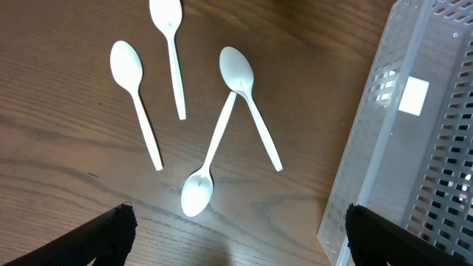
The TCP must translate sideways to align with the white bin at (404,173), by 21.7 centimeters to the right.
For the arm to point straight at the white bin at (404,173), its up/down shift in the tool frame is 11.1 centimeters down.
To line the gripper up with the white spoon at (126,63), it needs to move 13.8 centimeters to the left.
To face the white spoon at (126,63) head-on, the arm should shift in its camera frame up.
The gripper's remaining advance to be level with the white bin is 18.5 centimeters.
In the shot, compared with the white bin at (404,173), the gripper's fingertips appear lower.
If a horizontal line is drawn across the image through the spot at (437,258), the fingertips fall above it.
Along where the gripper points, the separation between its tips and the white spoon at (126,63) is 23.1 centimeters.
